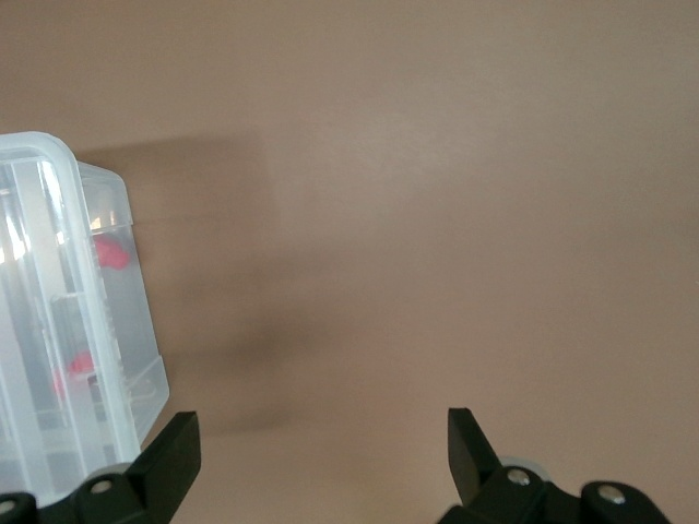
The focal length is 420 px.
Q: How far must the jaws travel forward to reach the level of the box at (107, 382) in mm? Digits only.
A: 238
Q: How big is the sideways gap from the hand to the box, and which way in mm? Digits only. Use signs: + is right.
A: -225
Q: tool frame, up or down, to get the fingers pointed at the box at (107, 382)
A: down
